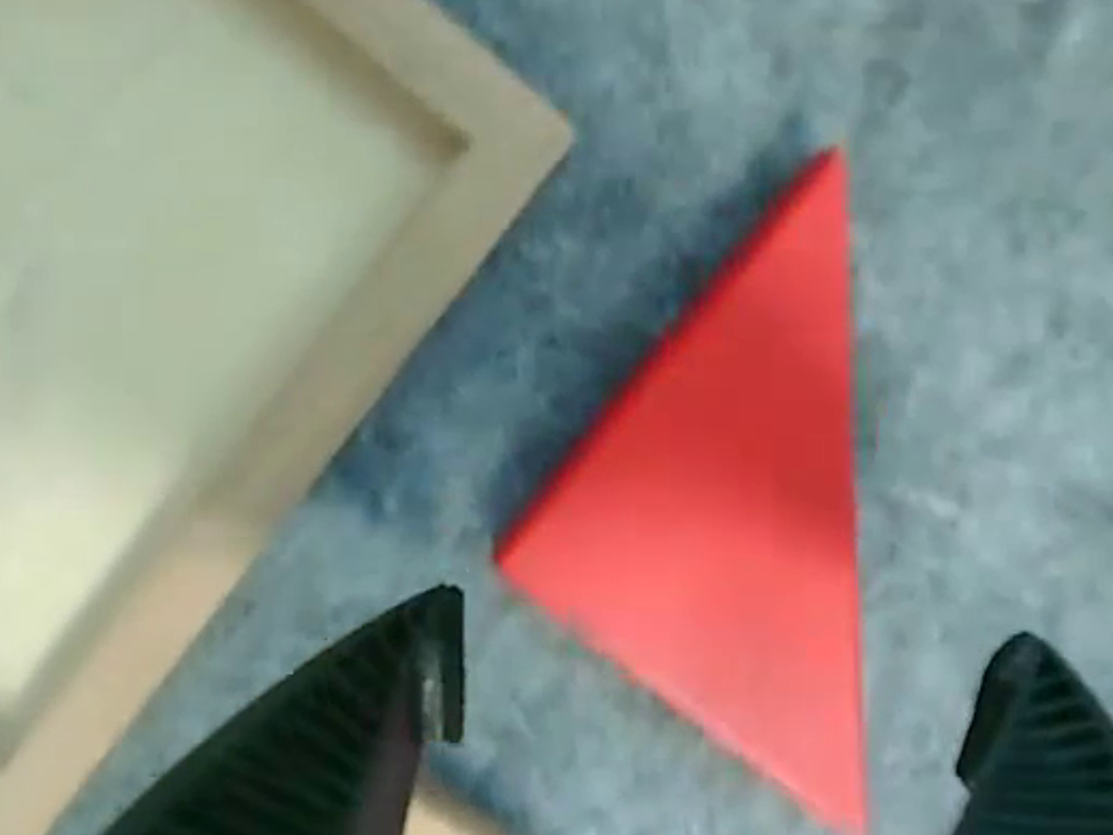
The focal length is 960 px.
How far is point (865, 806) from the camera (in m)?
0.136
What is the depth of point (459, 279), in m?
0.119
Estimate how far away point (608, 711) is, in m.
0.140
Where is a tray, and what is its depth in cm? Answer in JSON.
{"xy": [326, 382], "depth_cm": 12.0}
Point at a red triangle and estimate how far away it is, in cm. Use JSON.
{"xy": [737, 502], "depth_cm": 12.6}
